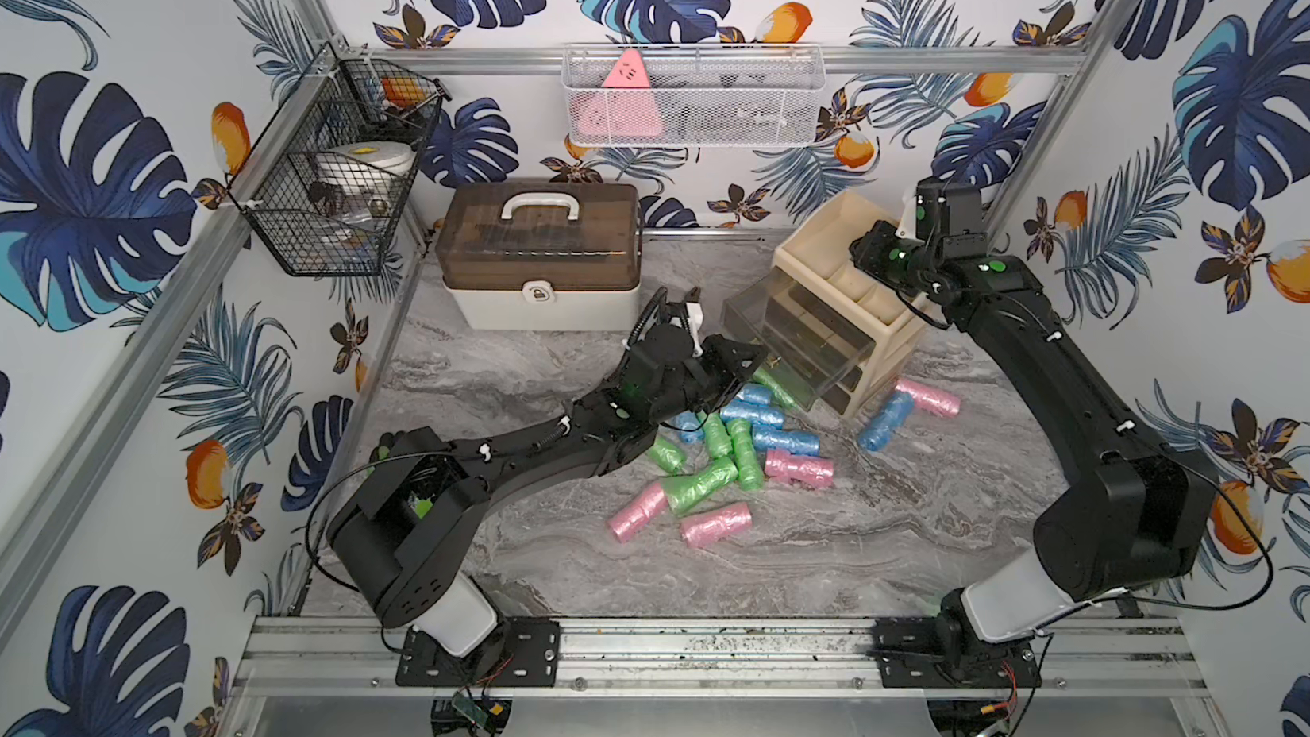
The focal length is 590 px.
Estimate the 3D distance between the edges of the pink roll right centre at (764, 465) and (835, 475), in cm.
10.8
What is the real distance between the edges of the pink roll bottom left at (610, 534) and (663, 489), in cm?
9.8
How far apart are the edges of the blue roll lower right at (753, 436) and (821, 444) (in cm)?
10.5
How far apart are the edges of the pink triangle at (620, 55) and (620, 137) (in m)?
0.12
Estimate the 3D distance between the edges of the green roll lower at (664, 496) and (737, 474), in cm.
11.6
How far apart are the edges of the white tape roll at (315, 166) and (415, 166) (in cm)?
12.6
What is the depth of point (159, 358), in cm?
59.2
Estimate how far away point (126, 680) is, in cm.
59.2
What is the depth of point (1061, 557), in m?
0.48
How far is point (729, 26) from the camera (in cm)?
93.1
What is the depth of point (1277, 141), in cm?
65.9
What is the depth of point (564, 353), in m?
1.06
